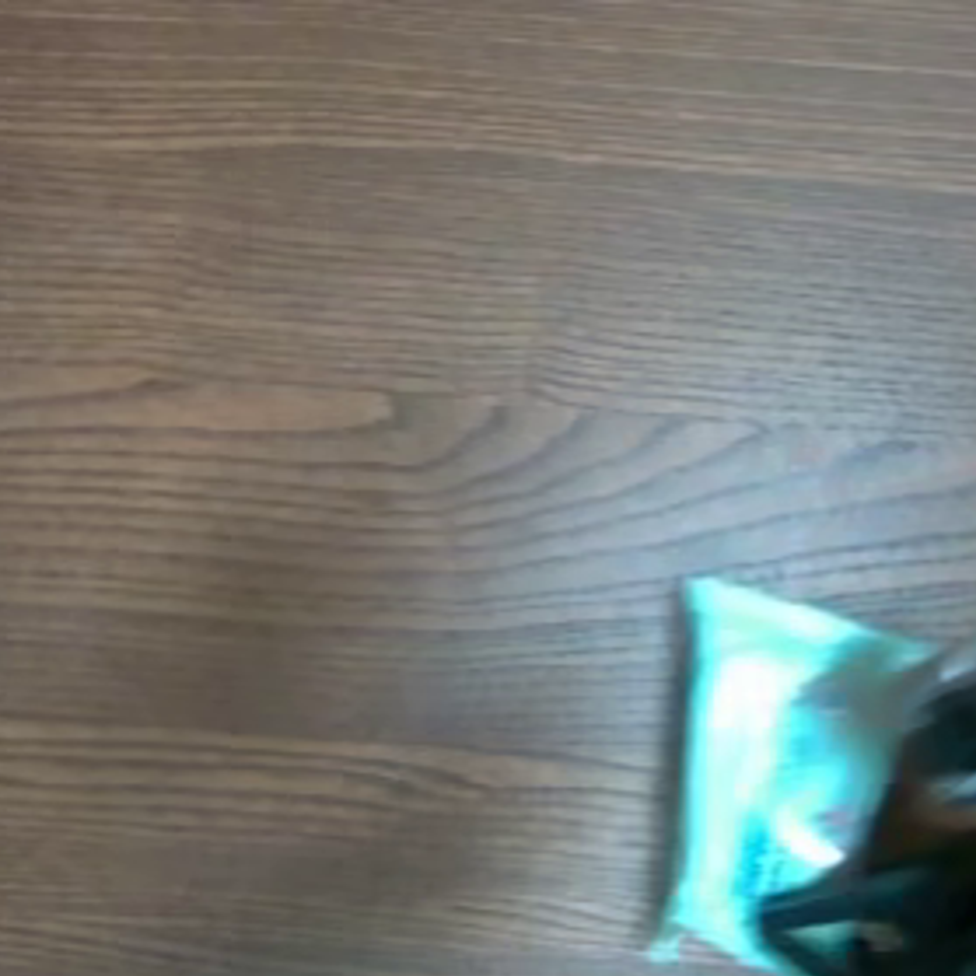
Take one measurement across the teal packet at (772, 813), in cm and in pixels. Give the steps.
Physical size ≈ 12.7 cm
Edge pixels: (744, 959), (812, 609)
Apparent size = sqrt((812 - 744)^2 + (959 - 609)^2) = 357 px
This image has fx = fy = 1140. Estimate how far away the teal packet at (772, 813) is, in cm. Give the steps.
Depth = focal length * physical size / apparent size = 1140 * 12.7 / 357 = 40.6 cm
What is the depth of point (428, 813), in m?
0.40
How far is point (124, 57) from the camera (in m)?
0.40
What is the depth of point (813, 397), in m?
0.41
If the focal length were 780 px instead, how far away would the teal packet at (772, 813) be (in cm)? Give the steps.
Depth = focal length * physical size / apparent size = 780 * 12.7 / 357 = 27.7 cm
